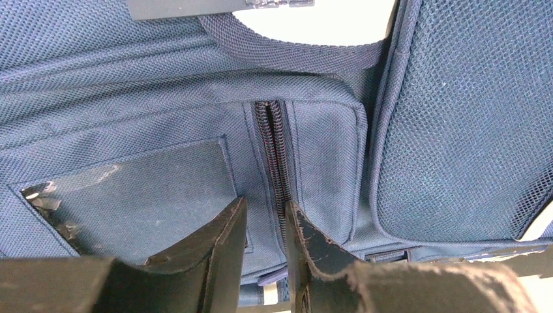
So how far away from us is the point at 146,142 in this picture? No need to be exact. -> 0.11 m
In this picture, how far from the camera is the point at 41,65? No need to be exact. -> 0.08 m
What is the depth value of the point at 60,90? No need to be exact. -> 0.09 m
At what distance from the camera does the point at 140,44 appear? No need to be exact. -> 0.09 m
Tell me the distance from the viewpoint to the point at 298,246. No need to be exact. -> 0.08 m
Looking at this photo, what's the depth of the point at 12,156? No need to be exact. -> 0.10 m
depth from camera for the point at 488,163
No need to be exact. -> 0.14 m
